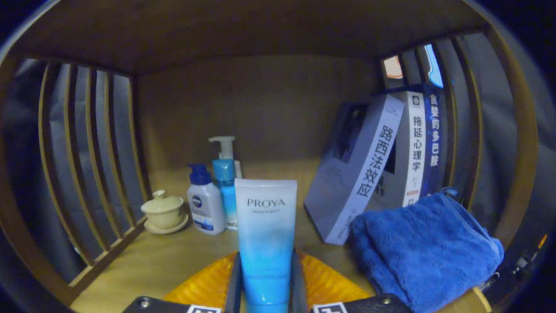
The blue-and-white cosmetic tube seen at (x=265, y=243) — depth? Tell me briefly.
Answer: It's 11.5 cm away.
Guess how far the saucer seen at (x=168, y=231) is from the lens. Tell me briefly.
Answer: The saucer seen at (x=168, y=231) sits about 28.2 cm away.
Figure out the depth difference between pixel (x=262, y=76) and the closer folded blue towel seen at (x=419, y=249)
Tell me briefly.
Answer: 22.9 cm.
